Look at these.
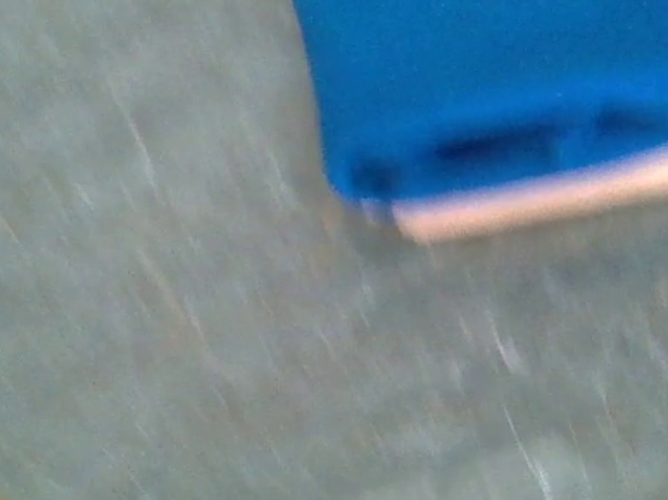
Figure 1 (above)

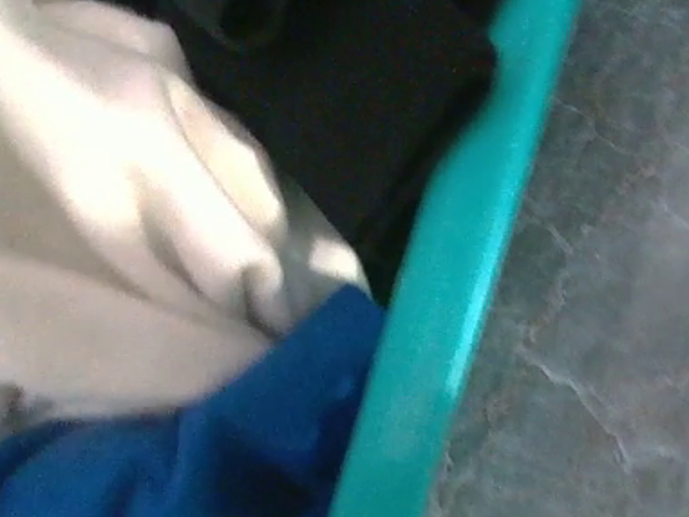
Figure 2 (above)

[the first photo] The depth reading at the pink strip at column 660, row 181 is 23.5 centimeters.
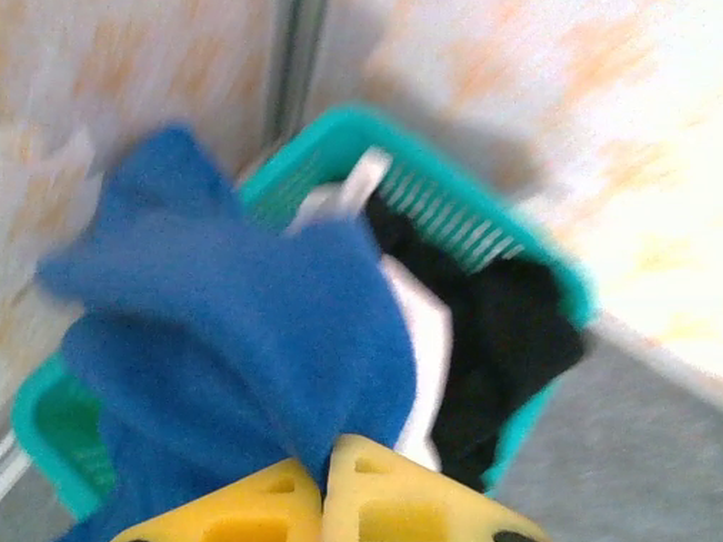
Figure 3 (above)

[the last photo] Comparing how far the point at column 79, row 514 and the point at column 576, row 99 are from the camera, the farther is the point at column 576, row 99.
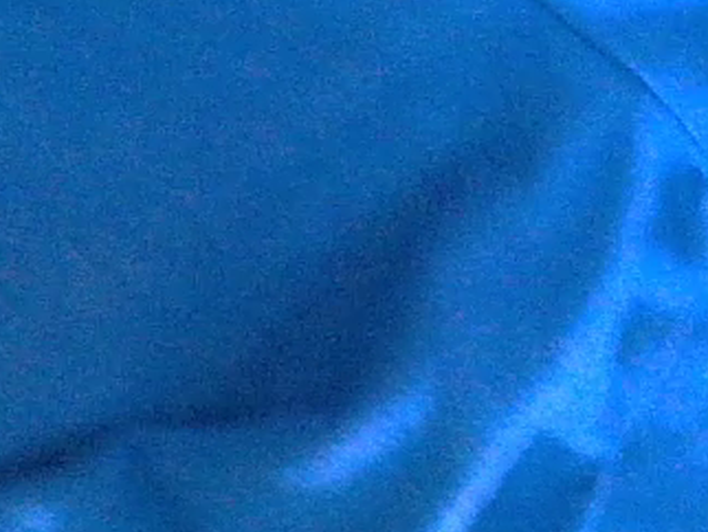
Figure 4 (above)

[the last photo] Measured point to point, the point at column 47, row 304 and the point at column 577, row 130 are 9.5 centimeters apart.
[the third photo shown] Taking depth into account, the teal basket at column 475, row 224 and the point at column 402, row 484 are 40.8 centimeters apart.
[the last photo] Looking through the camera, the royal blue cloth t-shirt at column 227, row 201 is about 13.4 centimeters away.
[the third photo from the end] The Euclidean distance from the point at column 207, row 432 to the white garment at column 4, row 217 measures 4.5 centimeters.
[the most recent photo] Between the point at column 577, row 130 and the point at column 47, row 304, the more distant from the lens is the point at column 577, row 130.
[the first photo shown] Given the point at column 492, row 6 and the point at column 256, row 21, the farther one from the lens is the point at column 256, row 21.
